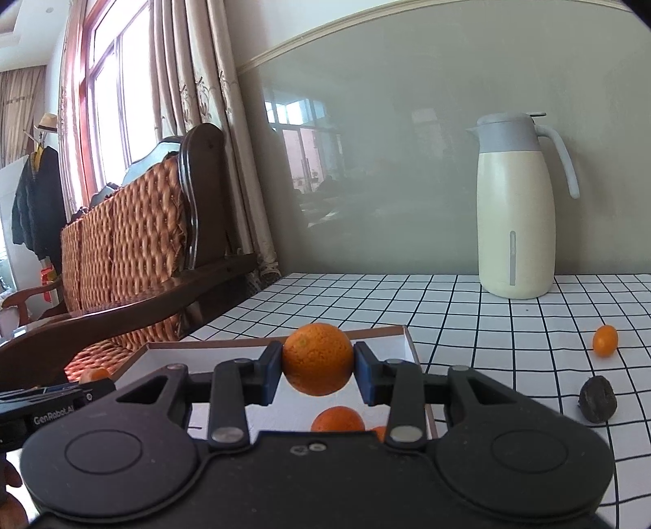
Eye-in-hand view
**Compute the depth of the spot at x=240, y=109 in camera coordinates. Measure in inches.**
25.6 inches

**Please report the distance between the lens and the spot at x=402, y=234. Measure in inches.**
23.4 inches

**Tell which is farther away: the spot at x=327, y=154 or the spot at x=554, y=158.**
The spot at x=327, y=154

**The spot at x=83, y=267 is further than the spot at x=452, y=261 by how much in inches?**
21.4 inches

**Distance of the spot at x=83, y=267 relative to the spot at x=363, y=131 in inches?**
52.0 inches

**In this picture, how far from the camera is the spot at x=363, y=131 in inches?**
22.2 inches

